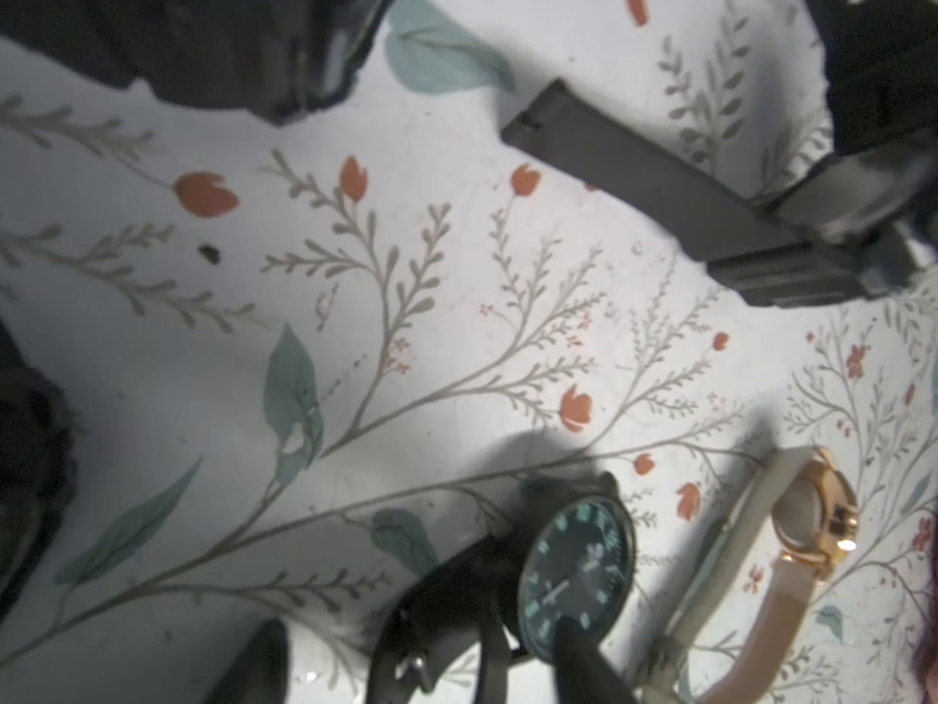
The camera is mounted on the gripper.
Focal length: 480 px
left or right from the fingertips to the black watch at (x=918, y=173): right
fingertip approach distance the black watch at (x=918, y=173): 5.0cm
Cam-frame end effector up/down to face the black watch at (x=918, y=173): up
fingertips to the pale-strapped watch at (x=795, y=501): 13.4cm
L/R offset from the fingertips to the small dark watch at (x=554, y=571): right by 3.3cm
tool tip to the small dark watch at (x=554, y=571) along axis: 1.7cm
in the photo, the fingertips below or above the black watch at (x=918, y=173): below
